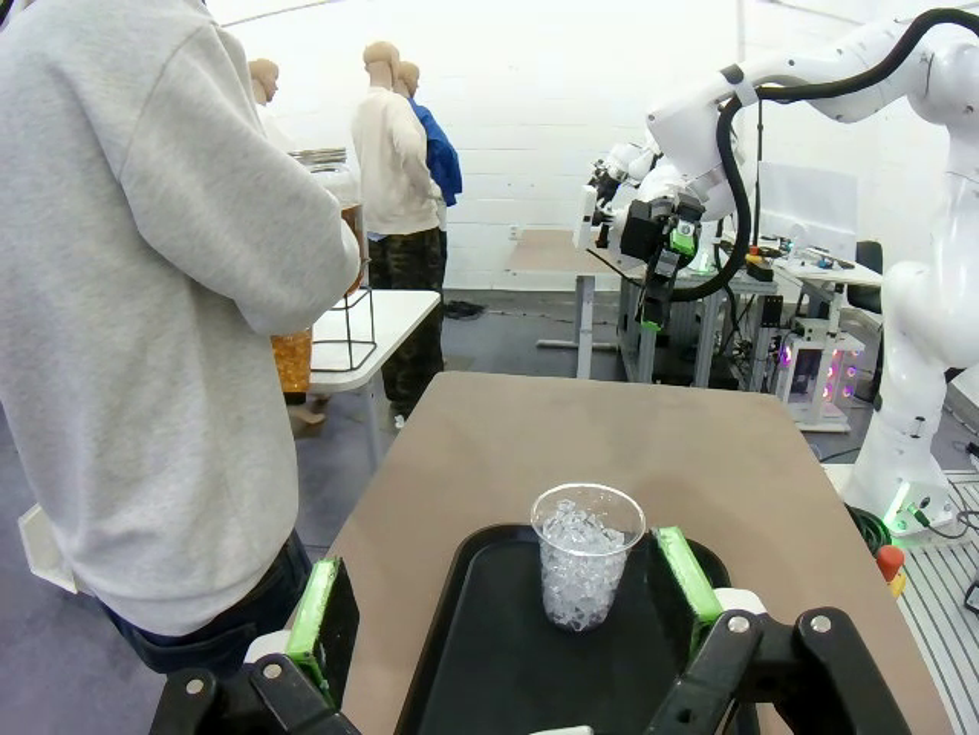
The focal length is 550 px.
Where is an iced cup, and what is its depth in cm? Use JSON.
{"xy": [583, 556], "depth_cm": 38.8}
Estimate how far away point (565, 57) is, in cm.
344.0
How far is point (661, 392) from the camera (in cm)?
88.8
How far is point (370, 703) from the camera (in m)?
0.376
